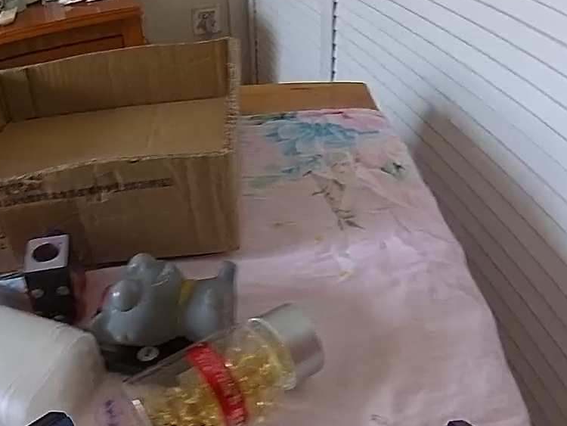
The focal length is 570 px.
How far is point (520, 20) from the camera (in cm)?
41.7
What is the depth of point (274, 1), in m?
1.28
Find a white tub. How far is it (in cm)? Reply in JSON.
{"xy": [10, 367], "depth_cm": 25.4}
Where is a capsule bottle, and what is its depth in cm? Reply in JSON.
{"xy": [230, 390], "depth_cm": 24.6}
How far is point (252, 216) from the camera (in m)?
0.41
